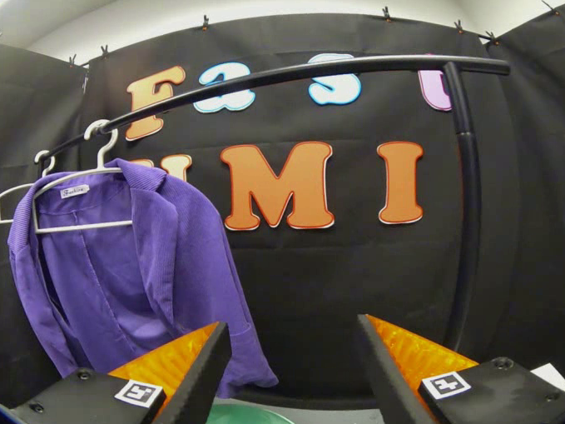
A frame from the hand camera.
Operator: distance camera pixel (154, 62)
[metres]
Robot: 0.937 m.
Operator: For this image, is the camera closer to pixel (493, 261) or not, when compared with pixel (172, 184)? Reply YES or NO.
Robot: NO.
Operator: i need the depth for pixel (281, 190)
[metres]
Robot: 0.914 m.
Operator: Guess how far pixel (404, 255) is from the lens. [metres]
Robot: 0.891 m.
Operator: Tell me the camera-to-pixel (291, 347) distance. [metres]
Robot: 0.982 m.
